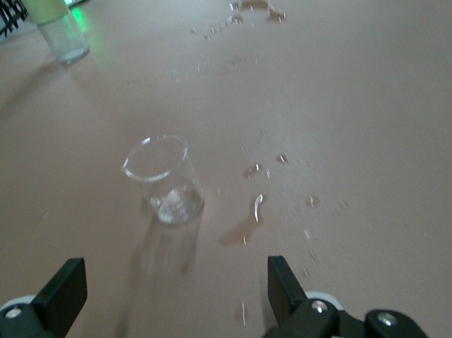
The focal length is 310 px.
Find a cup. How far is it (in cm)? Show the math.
Position in the image: (165, 192)
Opposite edges: (145, 196), (190, 162)
Span in the image = √((190 − 145)² + (196 − 162)²) = 56 px
Physical span ≈ 4.7 cm
Distance from the camera = focal length × physical span / span in the image = 310 × 4.7 / 56 = 26.0 cm
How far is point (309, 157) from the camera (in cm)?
27.8
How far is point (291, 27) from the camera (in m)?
0.482
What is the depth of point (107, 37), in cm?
71.1
